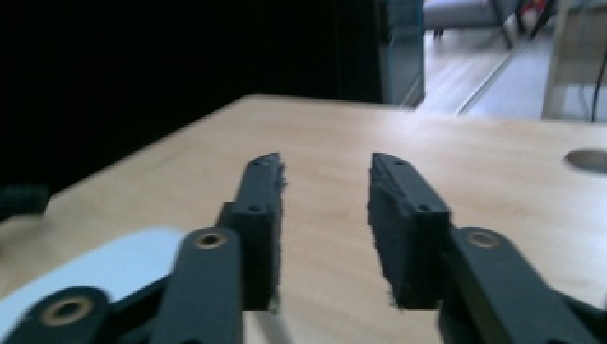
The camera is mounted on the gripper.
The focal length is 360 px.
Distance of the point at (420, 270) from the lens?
About 77 millimetres
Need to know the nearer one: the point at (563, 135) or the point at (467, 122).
The point at (563, 135)
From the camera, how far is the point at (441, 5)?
About 2729 millimetres
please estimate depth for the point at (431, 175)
About 359 millimetres
